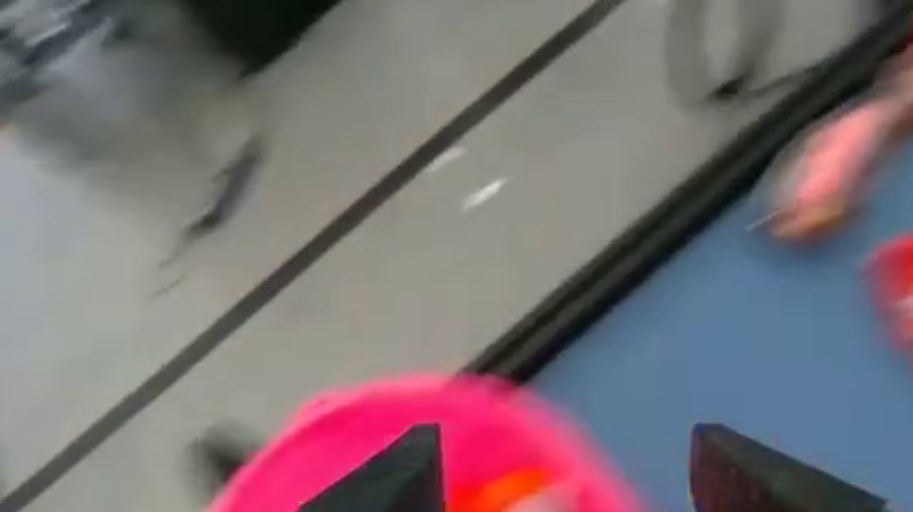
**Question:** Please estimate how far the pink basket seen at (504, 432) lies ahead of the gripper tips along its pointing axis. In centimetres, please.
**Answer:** 9.9 cm.

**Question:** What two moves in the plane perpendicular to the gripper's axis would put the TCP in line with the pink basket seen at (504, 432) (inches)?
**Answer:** 0.4 in to the left and 1.8 in down.

